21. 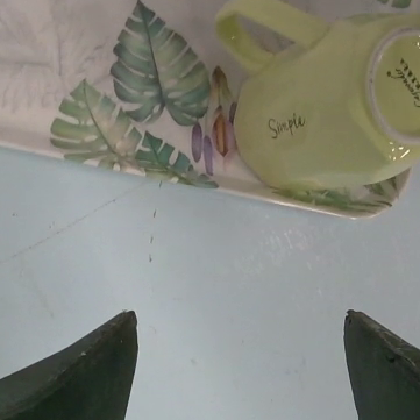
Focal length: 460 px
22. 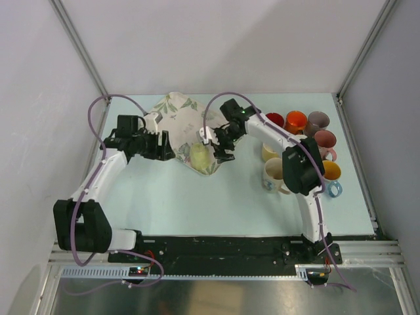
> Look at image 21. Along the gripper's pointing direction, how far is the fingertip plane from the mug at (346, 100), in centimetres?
8.7 centimetres
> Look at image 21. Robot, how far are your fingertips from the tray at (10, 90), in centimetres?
18.7 centimetres
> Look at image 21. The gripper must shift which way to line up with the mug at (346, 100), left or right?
Right
